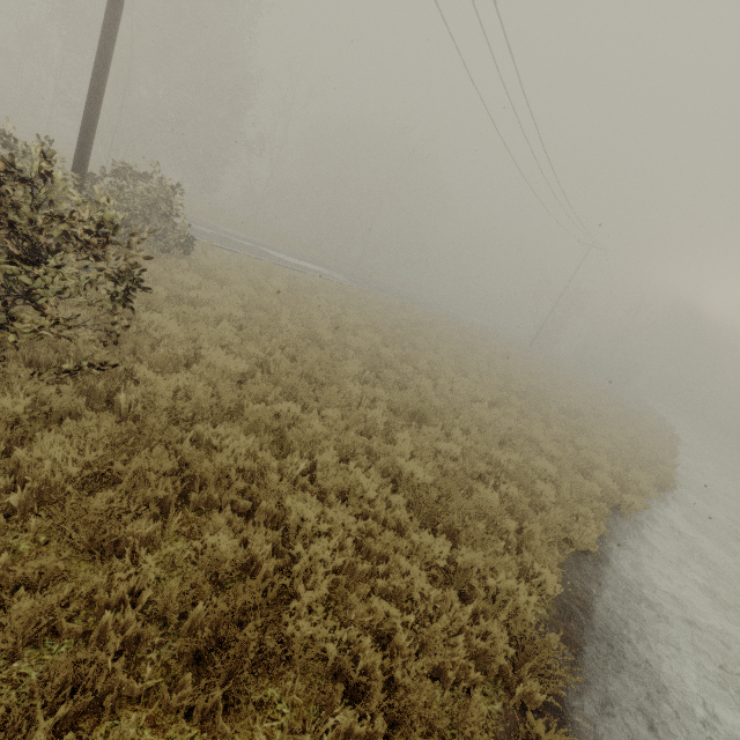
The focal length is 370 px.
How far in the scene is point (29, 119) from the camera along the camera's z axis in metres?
31.9

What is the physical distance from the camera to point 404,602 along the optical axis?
441 cm

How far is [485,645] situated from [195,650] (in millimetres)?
3053

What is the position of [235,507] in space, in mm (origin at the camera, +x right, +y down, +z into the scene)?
(-1725, 1755, 4738)

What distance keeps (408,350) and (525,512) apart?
863 cm

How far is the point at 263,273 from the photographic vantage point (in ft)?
51.5

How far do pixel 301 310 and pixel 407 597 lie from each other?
10.2m

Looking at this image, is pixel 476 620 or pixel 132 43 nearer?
pixel 476 620

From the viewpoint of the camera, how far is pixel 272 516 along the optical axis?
4.74m

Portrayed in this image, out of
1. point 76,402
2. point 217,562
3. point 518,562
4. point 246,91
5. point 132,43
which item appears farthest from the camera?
point 246,91

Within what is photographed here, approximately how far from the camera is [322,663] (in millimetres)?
3561

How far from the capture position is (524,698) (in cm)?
407

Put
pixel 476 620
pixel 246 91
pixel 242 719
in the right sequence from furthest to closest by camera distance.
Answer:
pixel 246 91 > pixel 476 620 > pixel 242 719

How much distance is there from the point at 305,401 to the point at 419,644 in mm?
4791

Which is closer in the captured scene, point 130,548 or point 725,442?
point 130,548

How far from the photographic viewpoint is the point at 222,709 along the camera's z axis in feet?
9.66

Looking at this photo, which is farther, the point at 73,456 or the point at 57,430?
the point at 57,430

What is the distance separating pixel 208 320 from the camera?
9.23m
